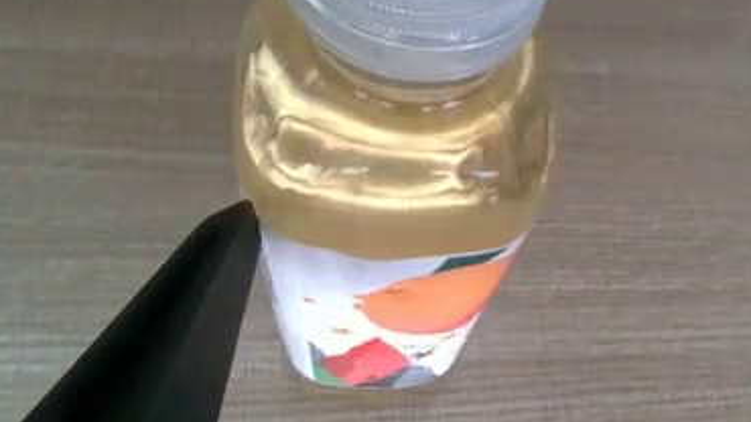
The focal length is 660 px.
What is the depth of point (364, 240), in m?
0.122
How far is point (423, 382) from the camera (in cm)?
23.7
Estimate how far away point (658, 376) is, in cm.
26.9
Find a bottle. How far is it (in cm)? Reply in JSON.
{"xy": [396, 155], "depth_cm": 11.0}
